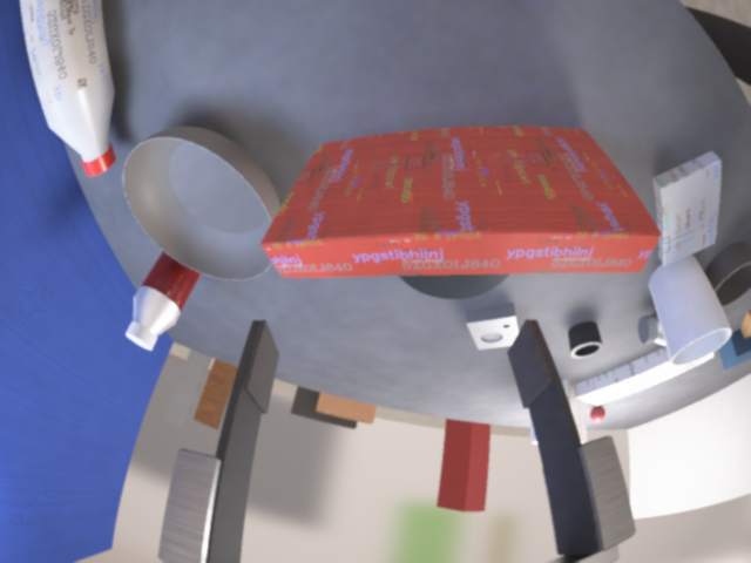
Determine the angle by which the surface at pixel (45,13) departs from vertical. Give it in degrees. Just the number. 53
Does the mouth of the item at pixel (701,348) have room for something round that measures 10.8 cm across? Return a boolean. false
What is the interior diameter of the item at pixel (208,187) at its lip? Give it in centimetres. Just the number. 13.7
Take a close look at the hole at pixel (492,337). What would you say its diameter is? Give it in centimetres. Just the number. 2.4
